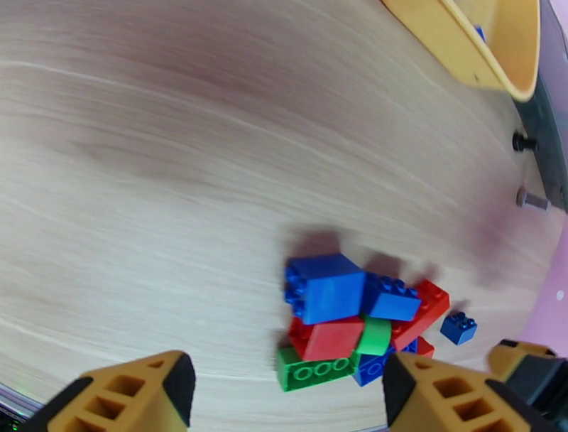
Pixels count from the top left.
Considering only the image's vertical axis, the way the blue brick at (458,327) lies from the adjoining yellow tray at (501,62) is down.
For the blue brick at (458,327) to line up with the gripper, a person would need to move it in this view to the left.
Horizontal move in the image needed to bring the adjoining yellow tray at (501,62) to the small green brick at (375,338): left.
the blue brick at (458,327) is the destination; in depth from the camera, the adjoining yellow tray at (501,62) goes farther
